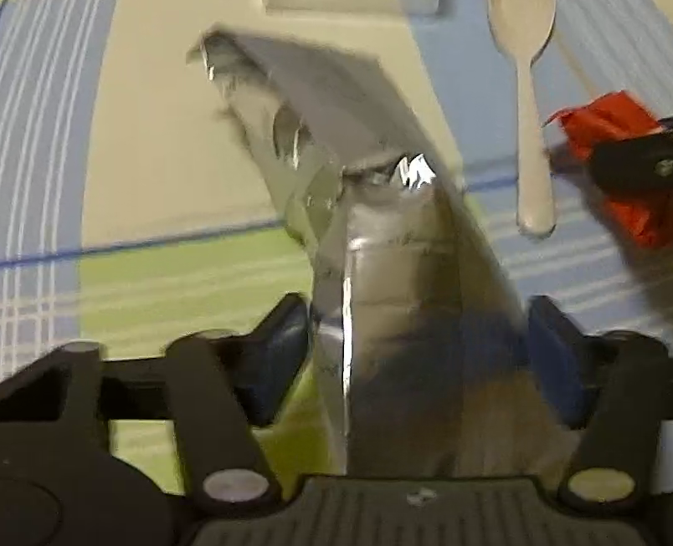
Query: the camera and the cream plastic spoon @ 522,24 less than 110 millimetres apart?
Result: no
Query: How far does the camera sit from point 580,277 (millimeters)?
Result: 200 millimetres.
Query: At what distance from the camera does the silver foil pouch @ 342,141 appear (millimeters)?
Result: Its depth is about 148 millimetres.
